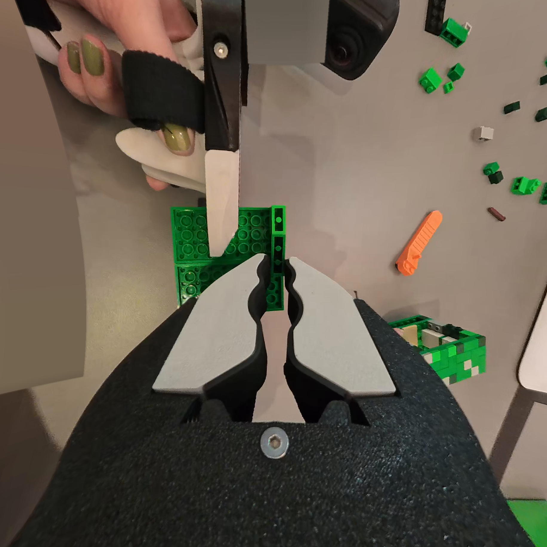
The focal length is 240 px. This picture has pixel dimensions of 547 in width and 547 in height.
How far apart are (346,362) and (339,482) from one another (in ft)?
0.100

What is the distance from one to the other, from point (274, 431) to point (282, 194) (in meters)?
0.181

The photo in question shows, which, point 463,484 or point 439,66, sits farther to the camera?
point 439,66

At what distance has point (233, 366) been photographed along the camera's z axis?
2.69 inches

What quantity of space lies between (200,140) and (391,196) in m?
0.185

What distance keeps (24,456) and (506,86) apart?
53.9 centimetres

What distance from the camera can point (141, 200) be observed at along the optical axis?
0.577 feet

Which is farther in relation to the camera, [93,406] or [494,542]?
[93,406]

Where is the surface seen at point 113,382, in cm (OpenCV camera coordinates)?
(-4.3, 2.9, 6.4)

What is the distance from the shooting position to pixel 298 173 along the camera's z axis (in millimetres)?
203

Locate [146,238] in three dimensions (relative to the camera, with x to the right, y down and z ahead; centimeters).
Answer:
(-9.4, -2.6, 18.0)

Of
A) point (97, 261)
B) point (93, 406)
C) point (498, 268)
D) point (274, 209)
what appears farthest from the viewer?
point (498, 268)

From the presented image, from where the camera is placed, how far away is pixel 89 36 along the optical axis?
106mm

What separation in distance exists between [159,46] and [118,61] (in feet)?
0.114

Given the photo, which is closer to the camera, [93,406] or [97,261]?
[93,406]

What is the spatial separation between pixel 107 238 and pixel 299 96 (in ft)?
0.602

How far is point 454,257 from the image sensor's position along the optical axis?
259 millimetres

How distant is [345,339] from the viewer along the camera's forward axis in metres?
0.077

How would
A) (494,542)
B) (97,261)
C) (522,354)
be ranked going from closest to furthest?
(494,542)
(97,261)
(522,354)

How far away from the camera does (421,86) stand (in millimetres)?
223

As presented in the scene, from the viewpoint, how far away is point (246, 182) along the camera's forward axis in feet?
0.635

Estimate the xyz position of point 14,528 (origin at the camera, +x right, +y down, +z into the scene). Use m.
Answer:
(-0.192, 0.190, 0.179)

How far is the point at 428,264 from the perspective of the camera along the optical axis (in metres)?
0.252
